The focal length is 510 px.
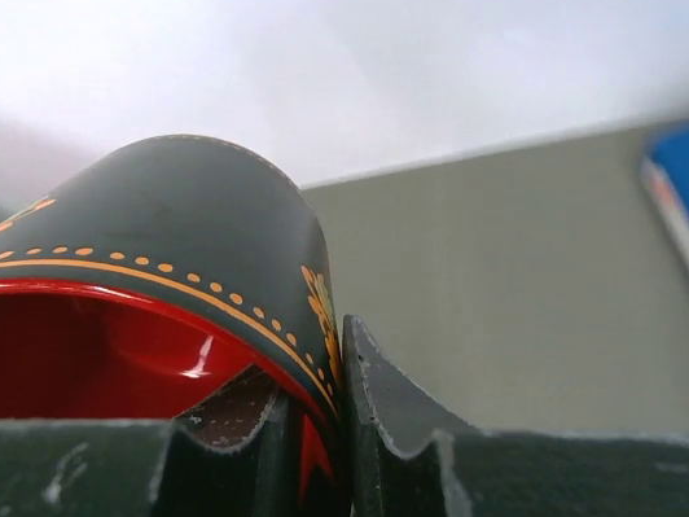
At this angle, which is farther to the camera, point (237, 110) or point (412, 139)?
point (412, 139)

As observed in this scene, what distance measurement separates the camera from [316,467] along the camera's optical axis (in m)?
0.114

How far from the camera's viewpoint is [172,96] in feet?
1.677

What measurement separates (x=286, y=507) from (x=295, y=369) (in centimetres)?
2.3

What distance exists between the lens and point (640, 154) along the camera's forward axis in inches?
19.88

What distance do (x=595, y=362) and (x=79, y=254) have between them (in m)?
0.479

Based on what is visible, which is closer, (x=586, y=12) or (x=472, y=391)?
(x=586, y=12)

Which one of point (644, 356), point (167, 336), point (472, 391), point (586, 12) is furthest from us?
point (472, 391)

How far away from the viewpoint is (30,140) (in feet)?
1.944

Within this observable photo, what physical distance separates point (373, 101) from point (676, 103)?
11.75 inches

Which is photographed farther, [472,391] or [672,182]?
[472,391]

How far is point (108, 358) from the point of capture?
0.168m

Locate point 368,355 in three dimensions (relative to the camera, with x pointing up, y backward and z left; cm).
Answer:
(-2.1, -10.8, -0.5)

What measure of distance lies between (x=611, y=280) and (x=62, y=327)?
1.544ft

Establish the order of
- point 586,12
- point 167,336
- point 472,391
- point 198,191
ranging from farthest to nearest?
point 472,391 → point 586,12 → point 167,336 → point 198,191

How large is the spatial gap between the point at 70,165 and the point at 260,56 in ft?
1.129

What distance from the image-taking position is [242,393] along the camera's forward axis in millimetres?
88

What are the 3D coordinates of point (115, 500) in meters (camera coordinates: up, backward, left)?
(-0.015, -0.031, 0.014)

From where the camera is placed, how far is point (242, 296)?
0.095 meters

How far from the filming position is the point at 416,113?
0.527 meters

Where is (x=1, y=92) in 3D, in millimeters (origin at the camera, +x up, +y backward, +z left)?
(170, -508, 351)

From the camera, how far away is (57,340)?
0.498 feet
